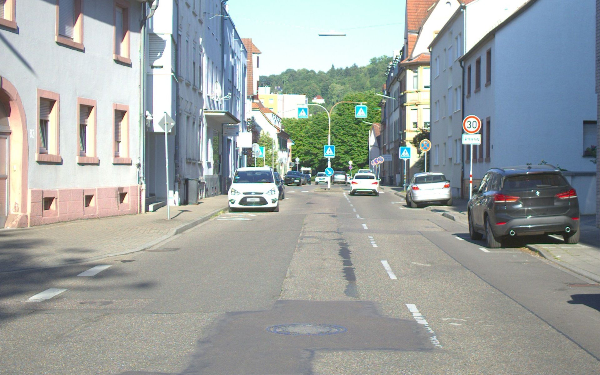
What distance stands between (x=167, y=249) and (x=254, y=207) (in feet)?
56.9

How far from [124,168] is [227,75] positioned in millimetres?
26849

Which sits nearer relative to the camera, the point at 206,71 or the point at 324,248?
the point at 324,248

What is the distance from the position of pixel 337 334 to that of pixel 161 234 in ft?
50.8

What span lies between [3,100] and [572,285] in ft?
47.7

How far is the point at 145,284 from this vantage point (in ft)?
47.1

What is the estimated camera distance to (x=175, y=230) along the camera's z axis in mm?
25597

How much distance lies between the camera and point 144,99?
32.8 metres

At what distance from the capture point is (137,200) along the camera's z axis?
3200 centimetres

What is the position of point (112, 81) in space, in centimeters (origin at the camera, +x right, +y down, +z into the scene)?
(-523, -286, 3012)

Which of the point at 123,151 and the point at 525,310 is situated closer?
the point at 525,310

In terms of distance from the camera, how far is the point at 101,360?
8.56m

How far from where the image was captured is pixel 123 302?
12.5 metres

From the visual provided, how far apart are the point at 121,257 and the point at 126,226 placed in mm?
7398

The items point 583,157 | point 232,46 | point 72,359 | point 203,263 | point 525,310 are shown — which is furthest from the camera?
point 232,46

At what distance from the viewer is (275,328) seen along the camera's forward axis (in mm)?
10189

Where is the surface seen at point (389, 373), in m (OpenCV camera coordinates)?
(0.70, 1.44, 8.19)

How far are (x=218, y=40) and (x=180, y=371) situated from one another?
45.4 meters

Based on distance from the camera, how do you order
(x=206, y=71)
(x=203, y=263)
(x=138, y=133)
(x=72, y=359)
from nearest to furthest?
(x=72, y=359)
(x=203, y=263)
(x=138, y=133)
(x=206, y=71)

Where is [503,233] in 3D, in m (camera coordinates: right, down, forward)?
(4.00, 0.97, 20.86)

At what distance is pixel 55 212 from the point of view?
1037 inches

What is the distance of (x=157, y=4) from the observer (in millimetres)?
35468

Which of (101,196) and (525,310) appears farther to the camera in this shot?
(101,196)
